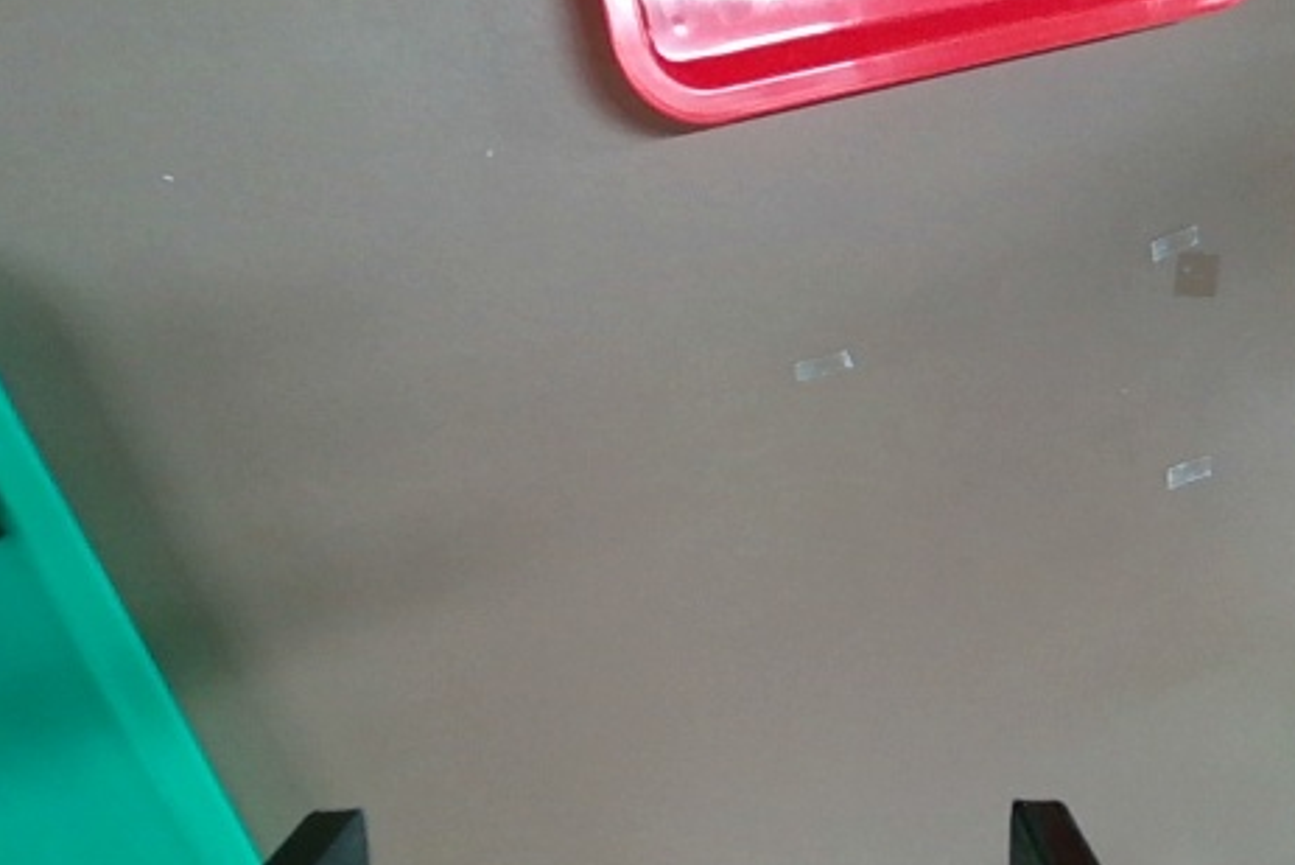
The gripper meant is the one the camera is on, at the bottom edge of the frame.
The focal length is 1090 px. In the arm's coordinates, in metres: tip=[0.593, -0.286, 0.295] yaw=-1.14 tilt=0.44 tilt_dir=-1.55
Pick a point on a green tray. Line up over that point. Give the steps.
Green tray: at (48, 824)
Where the gripper would land: (438, 400)
Gap right in the image ≈ -0.155 m
Gap up in the image ≈ -0.144 m
Image right, in the arm's axes = (cos(yaw), sin(yaw)) = (cos(-1.14), sin(-1.14)) = (0.418, -0.909)
Image up, in the arm's axes = (-sin(yaw), cos(yaw)) = (0.909, 0.418)
Move = gap right × image right + gap up × image up = -0.155 × (0.418, -0.909) + (-0.144) × (0.909, 0.418) = (-0.196, 0.081) m
Target = tip + move = (0.593, -0.286) + (-0.196, 0.081) = (0.397, -0.205) m
Length of the move = √((-0.196)² + 0.081²) = 0.212 m
Lined up already (within 0.02 m)? 0.212 ≥ 0.02, so no
